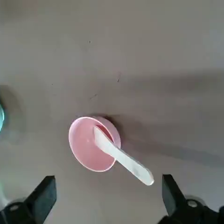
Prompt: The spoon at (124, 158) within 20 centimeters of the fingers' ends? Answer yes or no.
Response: yes

